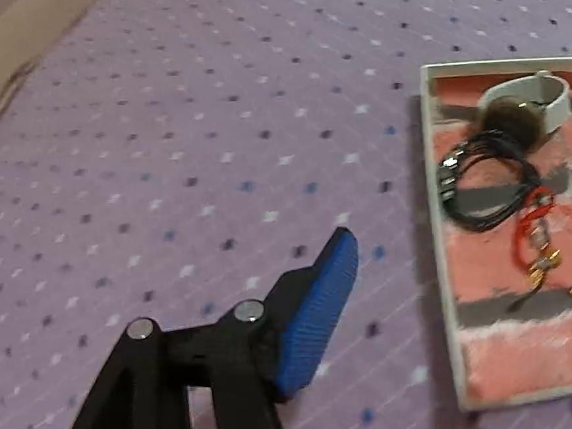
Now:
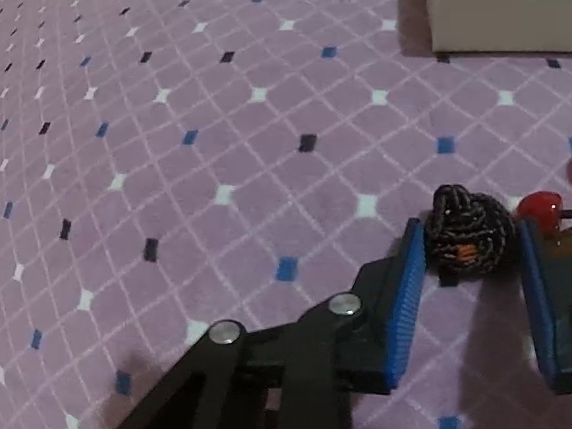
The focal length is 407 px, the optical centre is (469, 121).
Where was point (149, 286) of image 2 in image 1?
out of view
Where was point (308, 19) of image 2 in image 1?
[338, 363]
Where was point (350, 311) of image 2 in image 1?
on the gripper
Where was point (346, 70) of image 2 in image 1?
out of view
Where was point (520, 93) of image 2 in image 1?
out of view
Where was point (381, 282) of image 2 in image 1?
on the gripper
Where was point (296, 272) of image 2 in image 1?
out of view
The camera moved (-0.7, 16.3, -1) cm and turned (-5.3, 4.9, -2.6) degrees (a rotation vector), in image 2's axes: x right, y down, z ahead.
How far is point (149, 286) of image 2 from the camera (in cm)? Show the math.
In image 1: out of view, so can't triangulate
Estimated depth ≈ 9.7 cm
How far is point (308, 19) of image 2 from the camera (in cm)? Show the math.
In image 1: (338, 363)
Lens distortion: too large to triangulate
Estimated depth ≈ 19.6 cm
